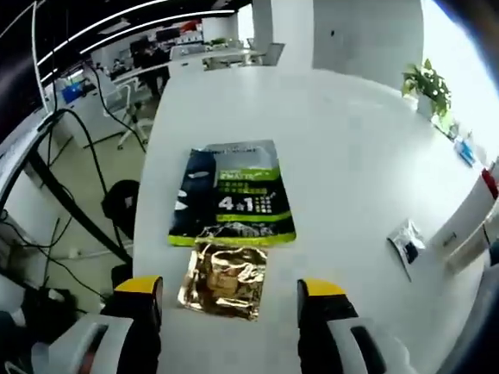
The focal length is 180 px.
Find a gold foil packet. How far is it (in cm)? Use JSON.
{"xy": [225, 277], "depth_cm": 13.8}
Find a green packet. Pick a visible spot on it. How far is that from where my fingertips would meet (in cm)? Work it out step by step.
Where the fingertips would meet: at (223, 269), depth ≈ 12.4 cm
Green packet: at (233, 198), depth ≈ 18.8 cm
Forward = object depth − fingertip depth = 18.8 − 12.4 = 6.4 cm
Right of the fingertips ≈ 0.8 cm
Down from the fingertips ≈ -5.0 cm
Total distance = √(forward² + right² + down²) = √(6.4² + 0.8² + (-5.0)²) = 8.2 cm
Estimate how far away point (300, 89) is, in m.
0.456
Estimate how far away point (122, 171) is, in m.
1.512
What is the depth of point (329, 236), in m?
0.150
